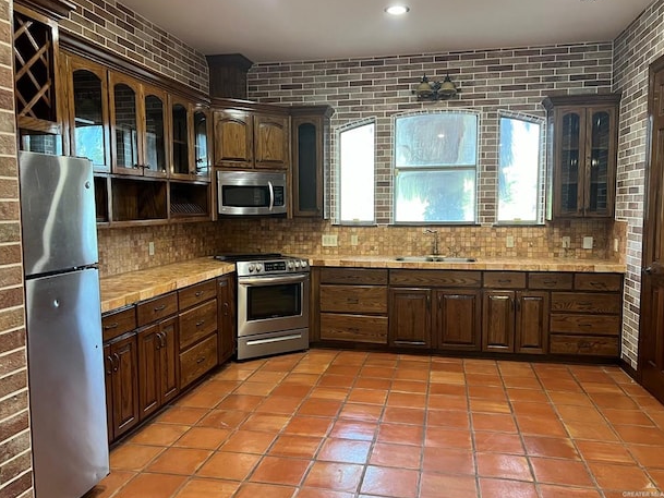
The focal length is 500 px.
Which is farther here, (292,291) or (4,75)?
(292,291)

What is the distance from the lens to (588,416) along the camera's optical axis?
3.28 meters

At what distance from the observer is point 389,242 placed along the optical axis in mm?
5124

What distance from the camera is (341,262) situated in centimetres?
468

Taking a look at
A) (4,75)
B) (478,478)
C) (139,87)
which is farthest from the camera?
(139,87)

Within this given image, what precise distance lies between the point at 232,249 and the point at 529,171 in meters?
3.13

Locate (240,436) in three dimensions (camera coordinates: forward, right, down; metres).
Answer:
(3.04, -0.55, 1.13)

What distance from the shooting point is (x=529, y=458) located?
2.75 metres

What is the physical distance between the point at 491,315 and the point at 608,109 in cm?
205

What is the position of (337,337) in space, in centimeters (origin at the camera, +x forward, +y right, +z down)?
(479, 5, 84)

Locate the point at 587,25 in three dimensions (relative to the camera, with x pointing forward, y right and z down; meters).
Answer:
(4.12, 2.10, -1.84)

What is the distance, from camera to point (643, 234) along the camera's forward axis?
12.3ft

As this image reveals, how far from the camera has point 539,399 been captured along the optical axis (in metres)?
3.59

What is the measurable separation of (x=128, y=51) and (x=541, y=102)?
11.9ft

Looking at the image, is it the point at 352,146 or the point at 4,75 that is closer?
the point at 4,75

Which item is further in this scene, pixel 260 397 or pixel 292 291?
pixel 292 291

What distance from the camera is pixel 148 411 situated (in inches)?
124

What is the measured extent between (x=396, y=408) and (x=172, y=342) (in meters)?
1.59

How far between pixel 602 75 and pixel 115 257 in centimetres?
448

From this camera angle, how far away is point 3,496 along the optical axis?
1.88 metres

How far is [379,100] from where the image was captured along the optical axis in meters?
5.04

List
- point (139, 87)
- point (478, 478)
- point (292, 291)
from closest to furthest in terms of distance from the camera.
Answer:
point (478, 478) < point (139, 87) < point (292, 291)

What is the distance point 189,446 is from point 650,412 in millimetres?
2964
